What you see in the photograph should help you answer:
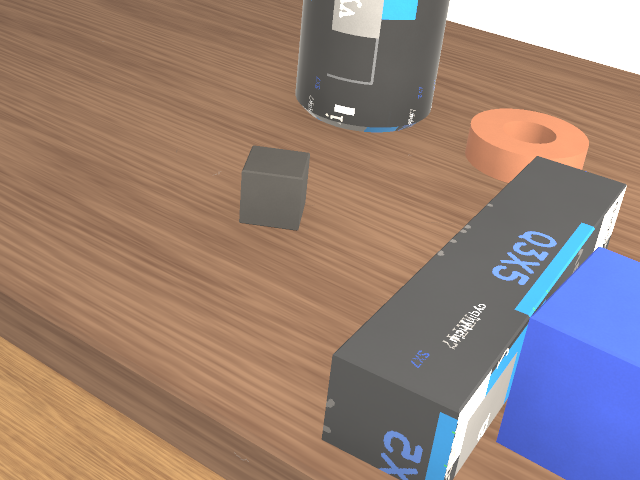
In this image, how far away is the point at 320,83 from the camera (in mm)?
528

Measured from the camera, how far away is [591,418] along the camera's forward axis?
0.285 metres

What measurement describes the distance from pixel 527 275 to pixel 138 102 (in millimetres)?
302

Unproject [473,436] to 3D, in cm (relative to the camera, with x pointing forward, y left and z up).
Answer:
(30.1, -5.3, -6.8)

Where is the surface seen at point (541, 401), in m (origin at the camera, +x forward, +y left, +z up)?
(0.294, -0.075, -0.055)

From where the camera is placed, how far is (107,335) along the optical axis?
0.346 m

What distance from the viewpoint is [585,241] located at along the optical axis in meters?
0.367

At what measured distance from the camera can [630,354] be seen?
0.889 ft

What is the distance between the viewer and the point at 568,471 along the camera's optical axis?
0.980 feet

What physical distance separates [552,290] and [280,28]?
1.394 ft

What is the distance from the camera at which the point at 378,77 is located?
20.24 inches

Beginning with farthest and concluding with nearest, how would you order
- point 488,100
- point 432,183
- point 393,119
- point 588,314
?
point 488,100 > point 393,119 > point 432,183 > point 588,314

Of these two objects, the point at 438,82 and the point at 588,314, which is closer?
the point at 588,314

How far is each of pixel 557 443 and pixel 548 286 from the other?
63 millimetres

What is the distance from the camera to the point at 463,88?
2.034 feet

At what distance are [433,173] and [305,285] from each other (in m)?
0.143

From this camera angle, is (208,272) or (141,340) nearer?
(141,340)
